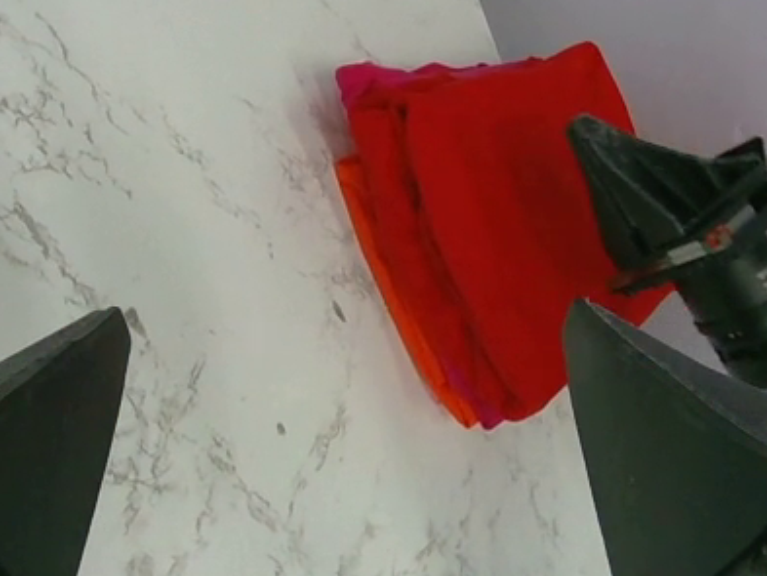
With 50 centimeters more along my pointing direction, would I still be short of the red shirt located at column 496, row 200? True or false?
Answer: false
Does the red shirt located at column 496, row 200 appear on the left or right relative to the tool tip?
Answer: right
